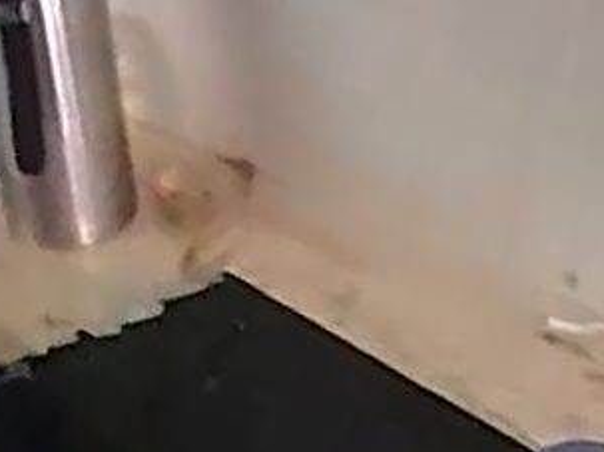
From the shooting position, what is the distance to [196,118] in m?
0.98

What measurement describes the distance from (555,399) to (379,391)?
0.283 ft

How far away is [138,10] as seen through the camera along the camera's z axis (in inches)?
38.04

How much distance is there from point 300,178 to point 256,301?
212 millimetres

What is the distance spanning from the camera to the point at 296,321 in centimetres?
73.4

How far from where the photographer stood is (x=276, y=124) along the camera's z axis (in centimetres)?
94.8

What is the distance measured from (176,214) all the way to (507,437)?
1.014 ft

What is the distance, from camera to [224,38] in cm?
93.5

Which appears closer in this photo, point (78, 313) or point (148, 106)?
point (78, 313)

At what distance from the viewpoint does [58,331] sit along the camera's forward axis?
29.22 inches

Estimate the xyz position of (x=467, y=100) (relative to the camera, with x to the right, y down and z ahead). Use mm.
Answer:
(107, -81, 861)

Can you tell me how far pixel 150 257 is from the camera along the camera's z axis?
81.3cm

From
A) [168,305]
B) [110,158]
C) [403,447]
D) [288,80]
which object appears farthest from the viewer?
[288,80]

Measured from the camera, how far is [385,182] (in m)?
0.93

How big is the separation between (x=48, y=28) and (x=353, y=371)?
279 mm

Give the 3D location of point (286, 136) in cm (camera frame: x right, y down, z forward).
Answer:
(-1.1, -6.3, 94.4)

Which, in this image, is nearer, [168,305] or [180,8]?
[168,305]

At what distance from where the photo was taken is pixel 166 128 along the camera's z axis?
3.289 ft

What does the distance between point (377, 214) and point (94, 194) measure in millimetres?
211

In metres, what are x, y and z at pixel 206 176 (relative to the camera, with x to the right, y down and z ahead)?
(-0.062, -0.032, 0.871)

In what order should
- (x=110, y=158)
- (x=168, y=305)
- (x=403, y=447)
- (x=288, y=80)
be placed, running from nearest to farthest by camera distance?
(x=403, y=447), (x=168, y=305), (x=110, y=158), (x=288, y=80)

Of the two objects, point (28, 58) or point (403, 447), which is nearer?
point (403, 447)

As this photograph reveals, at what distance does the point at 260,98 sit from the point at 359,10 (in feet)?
0.41
